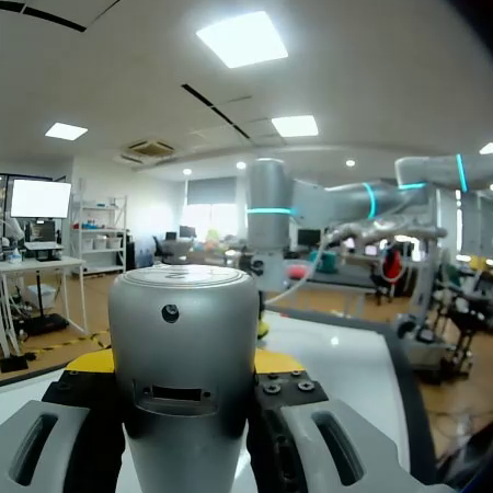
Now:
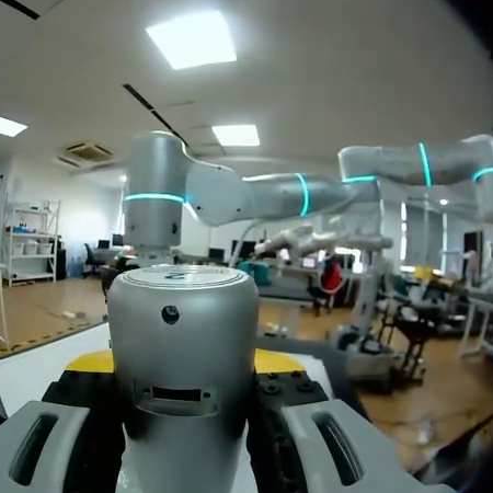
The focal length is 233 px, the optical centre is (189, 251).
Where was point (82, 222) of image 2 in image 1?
[149, 216]
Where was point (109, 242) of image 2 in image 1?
[176, 234]
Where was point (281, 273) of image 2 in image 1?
[345, 261]
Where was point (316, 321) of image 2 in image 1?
[377, 309]
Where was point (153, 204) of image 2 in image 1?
[271, 216]
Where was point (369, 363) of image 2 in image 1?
[423, 352]
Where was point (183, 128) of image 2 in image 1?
[243, 122]
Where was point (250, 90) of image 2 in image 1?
[304, 82]
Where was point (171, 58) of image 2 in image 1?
[224, 58]
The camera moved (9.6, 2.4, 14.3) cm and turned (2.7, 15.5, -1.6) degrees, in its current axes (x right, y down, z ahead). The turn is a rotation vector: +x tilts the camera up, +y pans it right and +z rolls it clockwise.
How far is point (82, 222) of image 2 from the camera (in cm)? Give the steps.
In image 1: (149, 216)
Lens distortion: too large to triangulate
Depth: about 523.0 cm
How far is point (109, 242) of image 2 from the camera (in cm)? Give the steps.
In image 1: (176, 234)
Lens distortion: small
Corrected for the turn = (176, 234) rotated by (-2.7, -15.5, 1.6) degrees = (111, 243)
Shift in x = 111 - 109 = 2 px, too small to triangulate
Depth: about 579.5 cm
